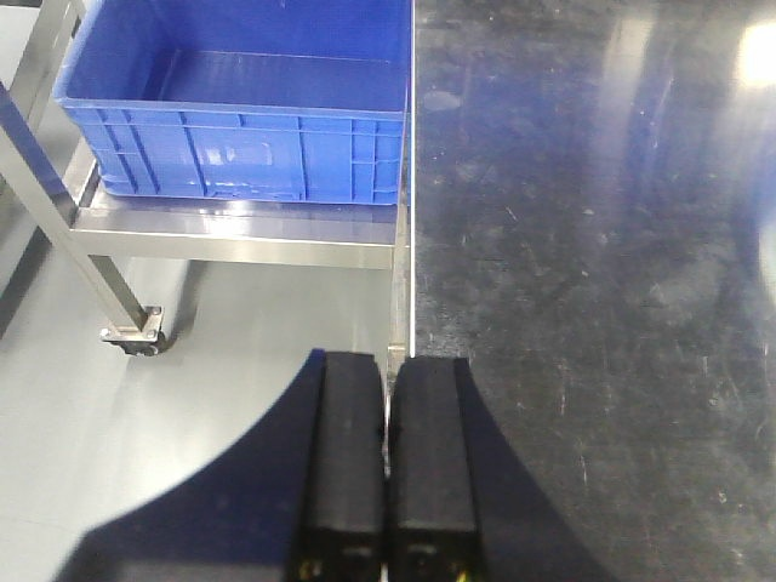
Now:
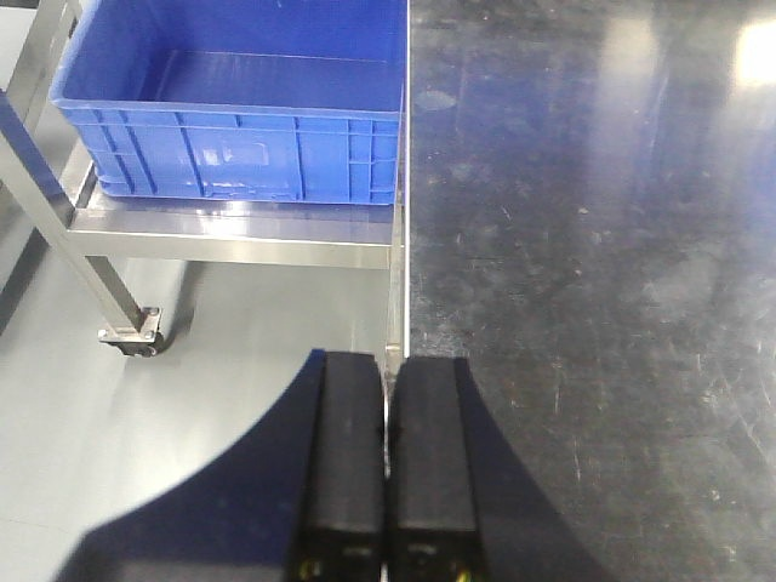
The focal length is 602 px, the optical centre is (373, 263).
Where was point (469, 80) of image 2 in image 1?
[475, 81]
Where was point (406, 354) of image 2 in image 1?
[412, 355]
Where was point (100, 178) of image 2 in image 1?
[103, 177]
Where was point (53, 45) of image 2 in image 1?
[56, 45]
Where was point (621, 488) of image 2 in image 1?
[628, 490]
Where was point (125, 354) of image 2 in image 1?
[127, 353]
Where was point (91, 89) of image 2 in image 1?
[95, 88]
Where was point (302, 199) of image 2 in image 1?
[305, 199]
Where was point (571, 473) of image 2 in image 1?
[578, 475]
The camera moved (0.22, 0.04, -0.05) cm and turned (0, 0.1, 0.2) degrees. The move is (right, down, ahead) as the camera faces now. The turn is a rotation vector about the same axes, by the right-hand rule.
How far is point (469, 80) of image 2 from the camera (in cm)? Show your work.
In image 1: (475, 81)
Lens distortion: small
Without the rotation = (475, 81) rotated by (0, -0.1, -0.2) degrees = (473, 81)
Parallax in x = 473 - 469 = 4 px, too small to triangulate
Depth by eye ≈ 36.8 cm
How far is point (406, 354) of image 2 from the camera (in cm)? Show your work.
In image 1: (412, 355)
Lens distortion: small
Without the rotation = (412, 355) rotated by (0, -0.1, -0.2) degrees = (411, 355)
Parallax in x = 411 - 406 = 5 px, too small to triangulate
Depth by eye ≈ 25.4 cm
